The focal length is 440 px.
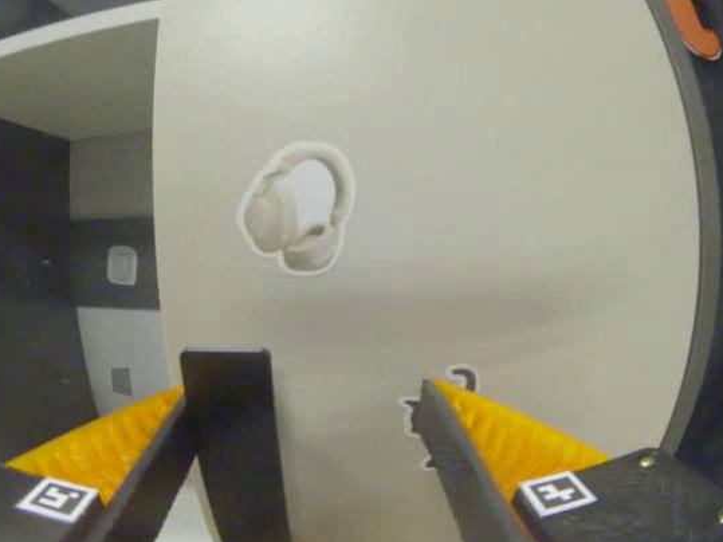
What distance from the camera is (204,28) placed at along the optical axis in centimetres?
14.1

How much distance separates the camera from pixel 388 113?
0.153 m

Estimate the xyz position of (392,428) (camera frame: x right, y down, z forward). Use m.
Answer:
(0.015, 0.077, 0.171)

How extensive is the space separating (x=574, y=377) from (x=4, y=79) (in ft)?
1.368

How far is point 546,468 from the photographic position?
96 millimetres

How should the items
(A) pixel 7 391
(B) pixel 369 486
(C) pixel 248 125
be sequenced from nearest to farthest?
(C) pixel 248 125 < (B) pixel 369 486 < (A) pixel 7 391

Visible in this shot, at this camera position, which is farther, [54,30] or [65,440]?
[54,30]

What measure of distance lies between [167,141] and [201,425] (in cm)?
12.5

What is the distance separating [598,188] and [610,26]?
9.8 centimetres

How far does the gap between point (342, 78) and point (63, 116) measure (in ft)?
1.103

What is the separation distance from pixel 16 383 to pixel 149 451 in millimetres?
373

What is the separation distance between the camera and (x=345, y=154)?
15.4 cm

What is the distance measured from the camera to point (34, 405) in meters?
0.347

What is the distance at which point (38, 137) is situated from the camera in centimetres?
34.7

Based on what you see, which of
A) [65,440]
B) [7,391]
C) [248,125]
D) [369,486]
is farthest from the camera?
[7,391]

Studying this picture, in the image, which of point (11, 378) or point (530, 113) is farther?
point (11, 378)

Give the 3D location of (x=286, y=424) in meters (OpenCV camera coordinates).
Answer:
(-0.029, 0.074, 0.167)

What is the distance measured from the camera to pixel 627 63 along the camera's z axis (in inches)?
6.20

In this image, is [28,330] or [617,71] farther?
[28,330]

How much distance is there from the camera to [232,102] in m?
0.147

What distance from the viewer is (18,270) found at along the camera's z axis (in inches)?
13.31

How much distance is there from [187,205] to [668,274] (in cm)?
22.4

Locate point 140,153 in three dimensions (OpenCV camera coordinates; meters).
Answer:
(-0.263, -0.154, 0.440)
